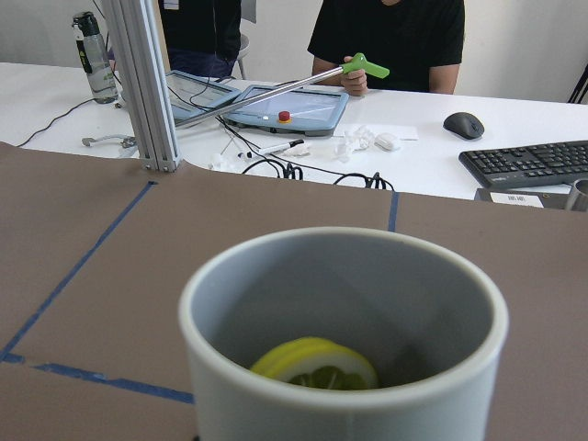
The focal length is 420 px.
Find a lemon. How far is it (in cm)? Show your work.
Location: (310, 362)
Endpoints: (262, 355), (374, 369)
Apparent size = sqrt((374 - 262)**2 + (369 - 355)**2) = 113 px
Real size ~ 5.1 cm
Depth = focal length * real size / apparent size = 420 * 5.1 / 113 = 19.0 cm
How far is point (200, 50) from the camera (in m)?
1.55
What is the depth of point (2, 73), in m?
1.45
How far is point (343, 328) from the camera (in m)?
0.20
